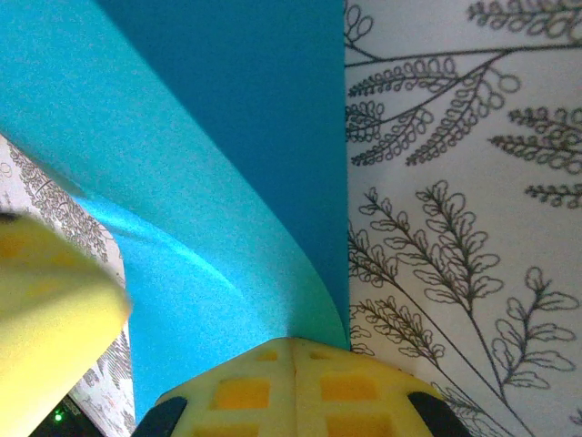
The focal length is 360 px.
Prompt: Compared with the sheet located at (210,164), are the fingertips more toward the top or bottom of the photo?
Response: Bottom.

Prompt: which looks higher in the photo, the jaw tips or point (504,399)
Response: The jaw tips.

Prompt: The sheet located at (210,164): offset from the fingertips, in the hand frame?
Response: 2.0 centimetres left, 4.9 centimetres up, 0.9 centimetres forward.

